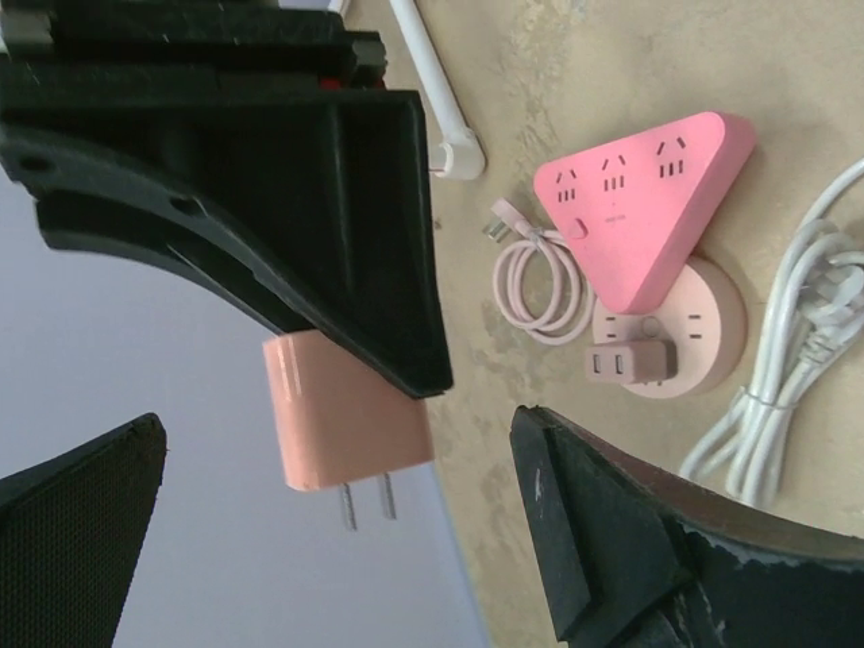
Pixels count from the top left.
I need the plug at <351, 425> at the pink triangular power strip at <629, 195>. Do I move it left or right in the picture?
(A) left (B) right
B
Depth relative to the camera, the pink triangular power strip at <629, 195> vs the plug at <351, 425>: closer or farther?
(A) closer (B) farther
B
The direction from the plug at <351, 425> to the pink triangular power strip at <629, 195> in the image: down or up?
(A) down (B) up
B
